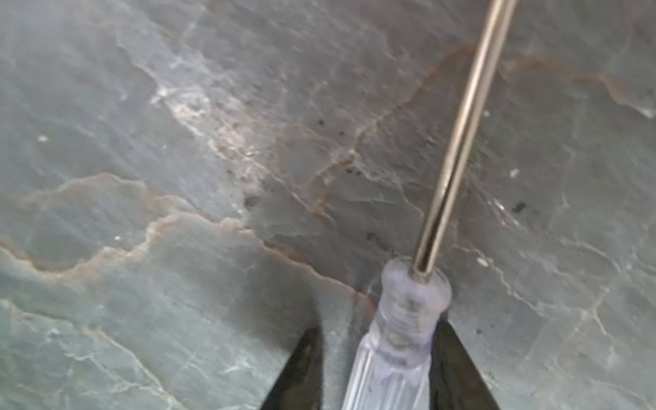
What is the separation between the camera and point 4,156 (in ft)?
0.288

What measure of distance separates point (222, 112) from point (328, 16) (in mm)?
29

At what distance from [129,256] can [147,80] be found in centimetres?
4.0

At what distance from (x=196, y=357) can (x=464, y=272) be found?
0.072m

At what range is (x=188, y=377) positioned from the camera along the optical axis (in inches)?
4.36

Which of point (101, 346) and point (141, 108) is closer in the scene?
point (141, 108)

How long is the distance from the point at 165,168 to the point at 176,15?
0.100 feet

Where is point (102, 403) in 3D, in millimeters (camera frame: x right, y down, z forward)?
(-60, 48, 118)

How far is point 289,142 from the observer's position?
0.260 feet

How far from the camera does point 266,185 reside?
0.276ft

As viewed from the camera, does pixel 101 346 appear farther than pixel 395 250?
Yes

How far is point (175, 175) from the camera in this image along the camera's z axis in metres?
0.085

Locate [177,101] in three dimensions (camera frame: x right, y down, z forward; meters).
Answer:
(-0.030, -0.020, 0.078)

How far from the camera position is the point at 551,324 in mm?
93

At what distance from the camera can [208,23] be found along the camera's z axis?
0.232 feet

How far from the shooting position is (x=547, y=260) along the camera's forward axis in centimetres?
8.5

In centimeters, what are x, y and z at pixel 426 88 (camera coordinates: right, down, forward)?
(2.0, -2.2, 7.1)

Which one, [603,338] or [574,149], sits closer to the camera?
[574,149]

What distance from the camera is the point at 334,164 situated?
0.080m

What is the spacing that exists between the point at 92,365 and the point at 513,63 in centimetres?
12.5

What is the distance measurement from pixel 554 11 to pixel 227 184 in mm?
75
